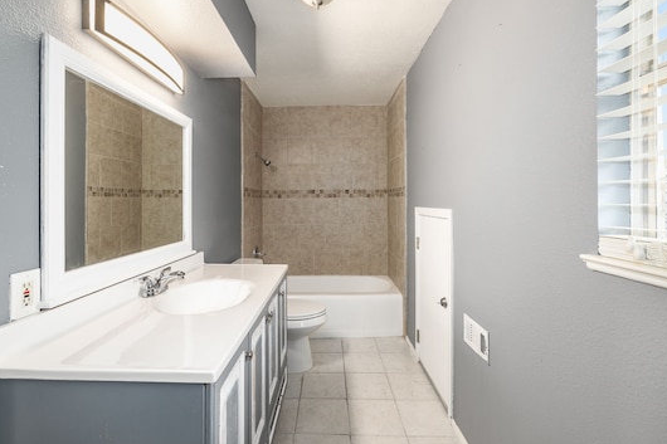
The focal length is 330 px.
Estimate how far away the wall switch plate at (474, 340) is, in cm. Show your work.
Edge pixels: (463, 313), (489, 362)
True span ≈ 25.3 cm
Apparent span = √((489 − 463)² + (362 − 313)²) = 55 px
Distance = focal length × true span / apparent span = 330 × 25.3 / 55 = 151.8 cm
